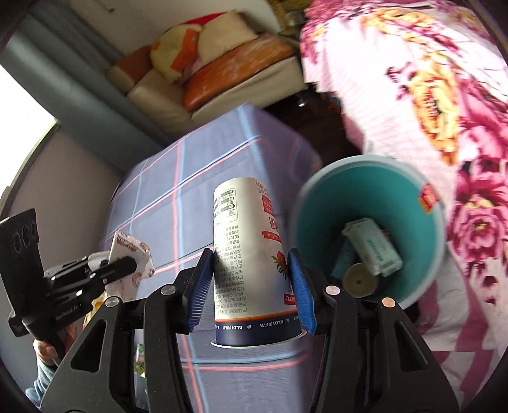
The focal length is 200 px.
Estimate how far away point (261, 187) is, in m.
0.142
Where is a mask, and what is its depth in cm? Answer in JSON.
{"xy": [126, 246], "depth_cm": 16.2}
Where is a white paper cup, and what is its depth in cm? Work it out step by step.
Location: (244, 216)
Endpoints: (214, 262), (285, 262)
Span in the image = 285 − 214 = 71 px
Actual span ≈ 4.3 cm
Depth = focal length × actual span ÷ span in the image = 200 × 4.3 ÷ 71 = 12.1 cm
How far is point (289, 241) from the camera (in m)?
0.247
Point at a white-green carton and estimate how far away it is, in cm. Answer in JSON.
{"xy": [371, 248], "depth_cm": 33.4}
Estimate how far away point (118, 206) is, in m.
0.518
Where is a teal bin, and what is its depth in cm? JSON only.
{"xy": [381, 191], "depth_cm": 29.0}
